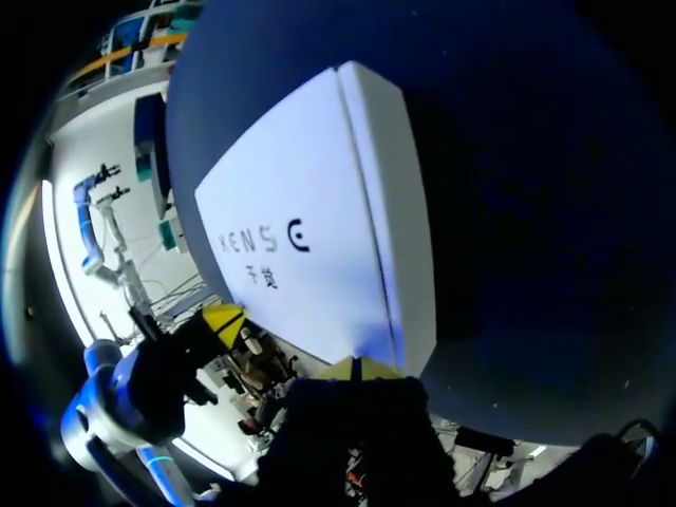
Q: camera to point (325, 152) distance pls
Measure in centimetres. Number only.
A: 6.1
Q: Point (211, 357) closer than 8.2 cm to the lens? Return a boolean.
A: false
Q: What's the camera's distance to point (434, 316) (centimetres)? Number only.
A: 10.9
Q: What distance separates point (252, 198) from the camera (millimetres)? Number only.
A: 95
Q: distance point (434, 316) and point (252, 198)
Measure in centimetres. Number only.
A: 10.9
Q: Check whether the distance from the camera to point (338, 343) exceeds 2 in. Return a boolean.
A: true
